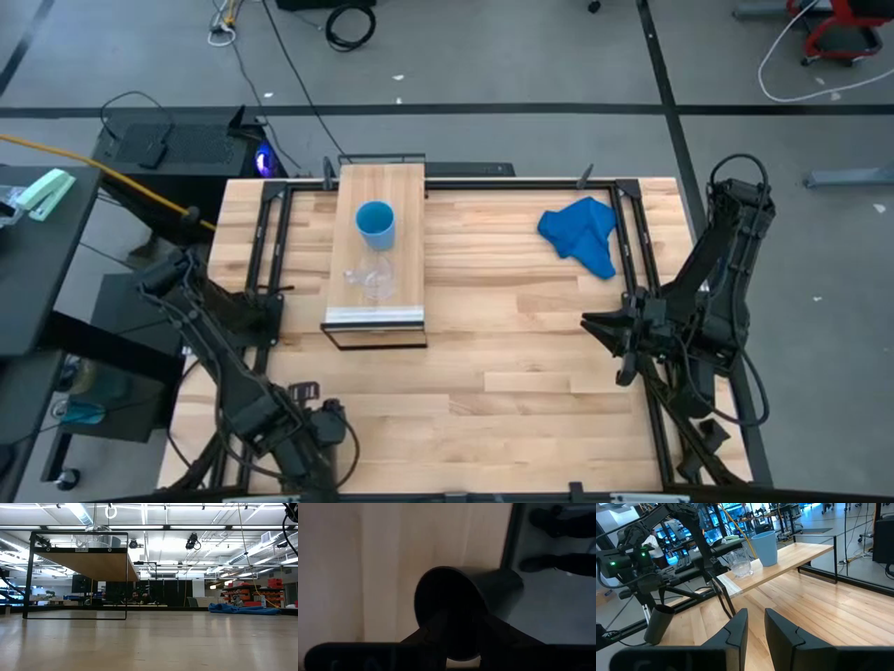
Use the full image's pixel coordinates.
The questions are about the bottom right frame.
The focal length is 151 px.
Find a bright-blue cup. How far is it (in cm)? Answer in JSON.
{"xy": [765, 547], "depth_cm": 48.6}
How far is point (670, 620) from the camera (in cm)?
56.3
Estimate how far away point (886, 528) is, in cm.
173.7
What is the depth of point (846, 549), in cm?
255.8
